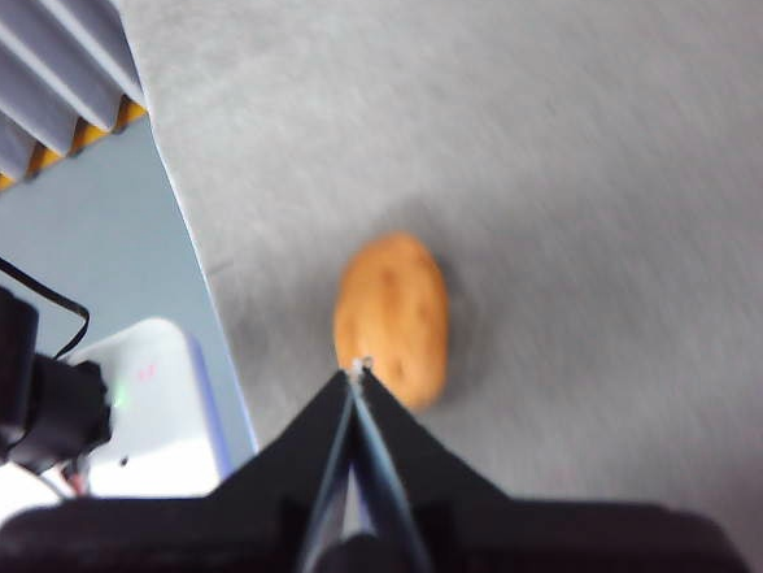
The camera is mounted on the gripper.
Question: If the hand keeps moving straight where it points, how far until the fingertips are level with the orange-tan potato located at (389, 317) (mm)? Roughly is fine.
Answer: 158

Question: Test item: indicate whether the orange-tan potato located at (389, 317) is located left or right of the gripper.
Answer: right

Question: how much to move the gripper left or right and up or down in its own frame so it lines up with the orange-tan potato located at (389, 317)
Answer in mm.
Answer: 17 to the right, then 60 down

